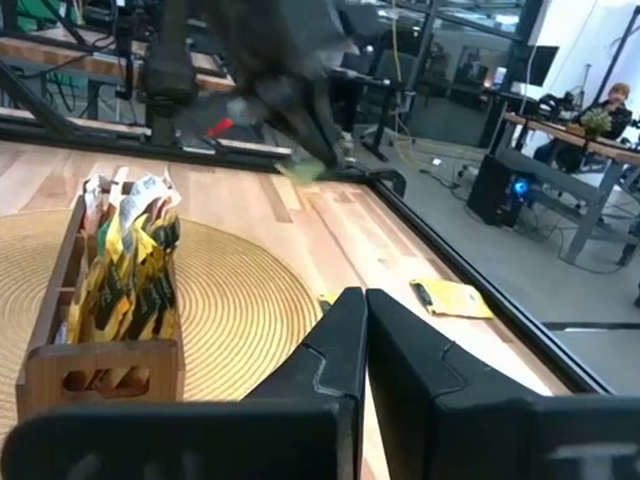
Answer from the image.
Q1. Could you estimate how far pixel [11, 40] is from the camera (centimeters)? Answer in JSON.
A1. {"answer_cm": 144.1}

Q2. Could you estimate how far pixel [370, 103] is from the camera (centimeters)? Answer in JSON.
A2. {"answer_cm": 469.2}

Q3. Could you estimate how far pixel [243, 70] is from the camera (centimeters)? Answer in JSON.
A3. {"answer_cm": 32.2}

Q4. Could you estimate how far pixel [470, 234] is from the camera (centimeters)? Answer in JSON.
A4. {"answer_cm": 321.2}

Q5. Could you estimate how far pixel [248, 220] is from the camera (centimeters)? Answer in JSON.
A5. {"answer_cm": 55.6}

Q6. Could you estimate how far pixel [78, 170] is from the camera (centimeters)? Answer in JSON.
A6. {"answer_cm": 58.9}

